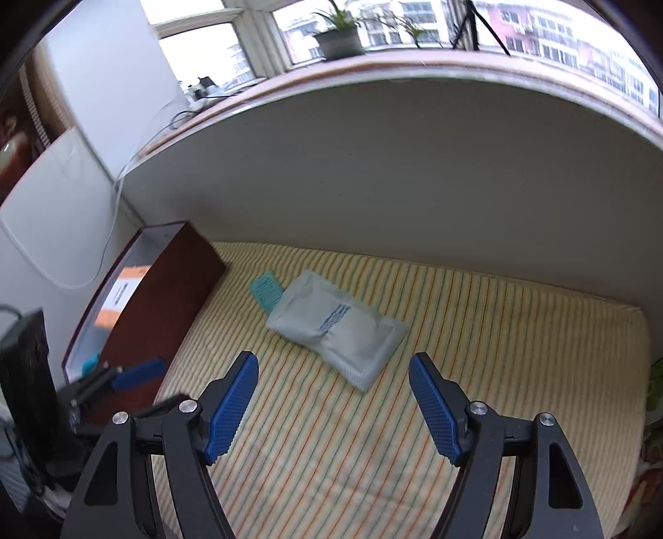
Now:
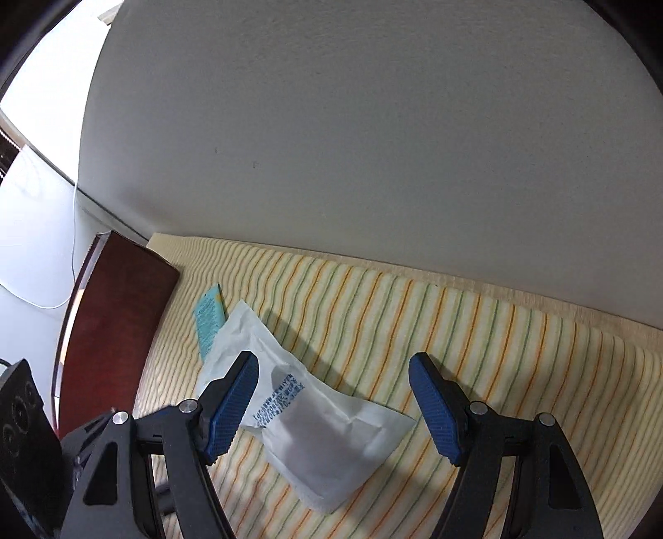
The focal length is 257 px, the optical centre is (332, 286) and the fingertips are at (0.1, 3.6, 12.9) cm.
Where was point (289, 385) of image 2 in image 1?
[341, 305]
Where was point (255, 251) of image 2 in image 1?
[303, 251]
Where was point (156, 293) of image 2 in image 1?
[206, 279]
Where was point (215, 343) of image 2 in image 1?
[284, 294]
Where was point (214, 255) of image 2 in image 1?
[265, 253]
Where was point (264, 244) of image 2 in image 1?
[311, 248]
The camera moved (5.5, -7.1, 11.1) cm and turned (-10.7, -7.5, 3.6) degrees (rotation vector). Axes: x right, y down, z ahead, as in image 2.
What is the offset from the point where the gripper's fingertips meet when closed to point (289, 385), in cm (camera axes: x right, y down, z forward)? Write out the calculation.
Match in image 1: (341, 305)
Lens distortion: small
Corrected for the turn = (341, 305) rotated by (10.7, 7.5, -3.6) degrees = (375, 255)
Disparity in y = 255 - 385 = -130 px
Pixels from centre = 255 - 286 = -31 px
Depth = (focal length · move down - pixels from centre · move ahead) / disparity = (257 · (-7.1) - (-31) · 11.1) / (-130) = (-1824.7 - (-344.1)) / (-130) = -1480.6 / (-130) = 11.4 cm
Right of the camera ≈ -2.0 cm
Down from the camera ≈ 4.7 cm
Offset = (right, down, depth) - fingertips = (-2.0, 4.7, 11.4) - (0.1, 3.6, 12.9) = (-2.1, 1.1, -1.5) cm
Would the fingertips close on that exact spot? maybe
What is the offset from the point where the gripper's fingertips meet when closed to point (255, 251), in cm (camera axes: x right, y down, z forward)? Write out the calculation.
Match in image 1: (303, 251)
Lens distortion: small
Corrected for the turn = (303, 251) rotated by (10.7, 7.5, -3.6) degrees = (333, 202)
Disparity in x = 333 - 255 = 78 px
Pixels from centre = 333 - 332 = 1 px
Depth = (focal length · move right - pixels from centre · move ahead) / disparity = (257 · 5.5 - 1 · 11.1) / 78 = (1413.5 - 11.1) / 78 = 1402.4 / 78 = 18.0 cm
Right of the camera ≈ -5.6 cm
Down from the camera ≈ -2.6 cm
Offset = (right, down, depth) - fingertips = (-5.6, -2.6, 18.0) - (0.1, 3.6, 12.9) = (-5.7, -6.2, 5.1) cm
Would the fingertips close on that exact spot? no
